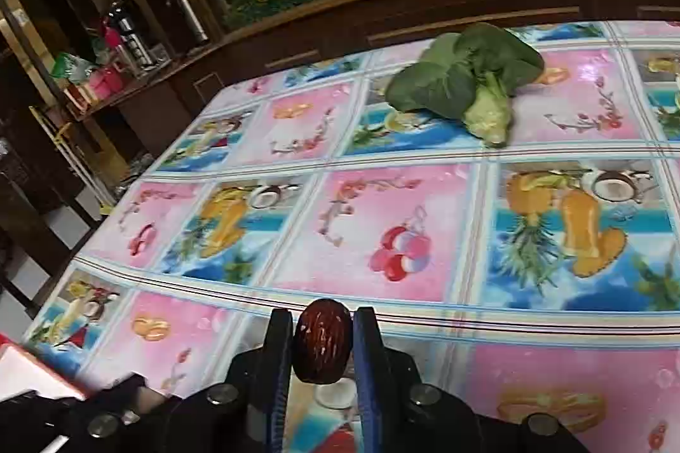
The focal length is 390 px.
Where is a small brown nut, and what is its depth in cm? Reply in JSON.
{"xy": [321, 344], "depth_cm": 11.3}
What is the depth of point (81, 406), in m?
0.162
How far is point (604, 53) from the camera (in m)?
0.280
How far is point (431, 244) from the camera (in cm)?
24.4
